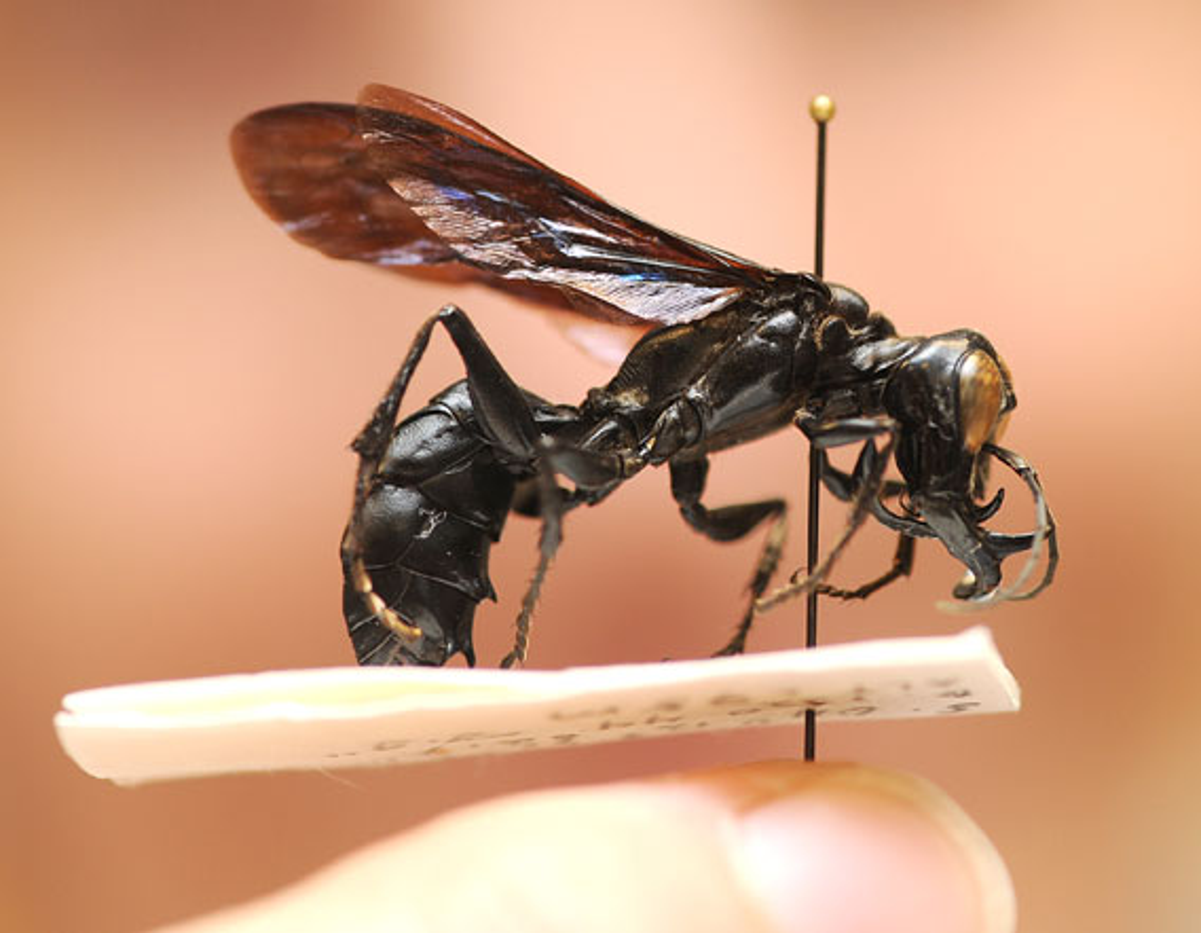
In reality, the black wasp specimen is 2.1 cm wide.
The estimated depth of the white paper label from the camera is 7.4 cm.
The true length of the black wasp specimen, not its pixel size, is 4.1 cm.
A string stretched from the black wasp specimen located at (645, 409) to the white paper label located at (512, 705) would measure 2.2 cm.
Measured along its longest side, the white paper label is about 3.7 cm.
